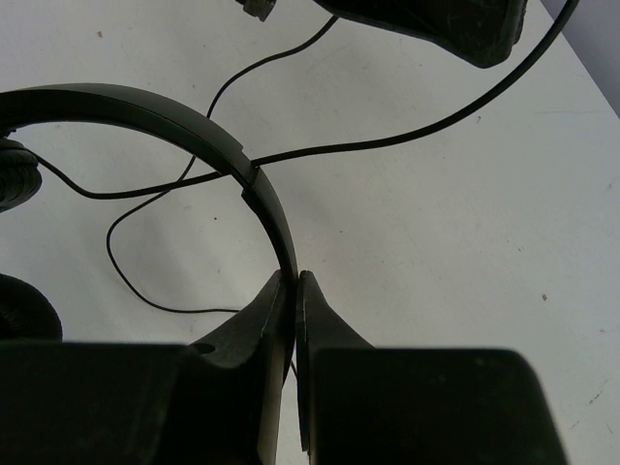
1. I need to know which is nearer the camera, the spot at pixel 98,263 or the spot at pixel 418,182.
The spot at pixel 98,263
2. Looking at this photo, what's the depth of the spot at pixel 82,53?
Around 0.371m
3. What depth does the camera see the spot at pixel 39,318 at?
Around 0.173m
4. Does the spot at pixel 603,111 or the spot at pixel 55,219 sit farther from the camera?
The spot at pixel 603,111
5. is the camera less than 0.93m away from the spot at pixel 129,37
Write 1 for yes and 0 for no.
1
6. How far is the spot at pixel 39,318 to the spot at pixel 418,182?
Around 0.343m
